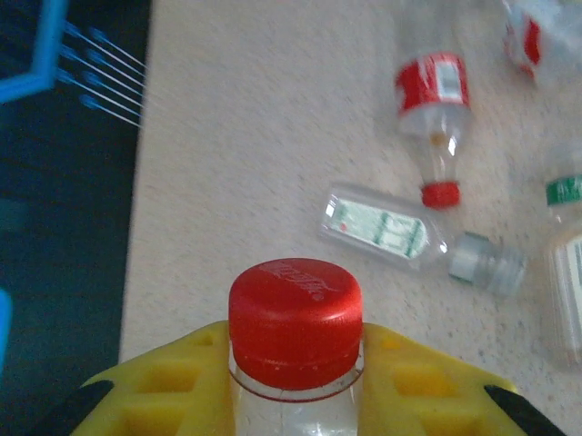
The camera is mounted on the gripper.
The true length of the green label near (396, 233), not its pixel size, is 3.1in.
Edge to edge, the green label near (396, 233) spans 1.2in.
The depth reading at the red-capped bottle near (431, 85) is 11.5in.
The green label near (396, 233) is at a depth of 11.1in.
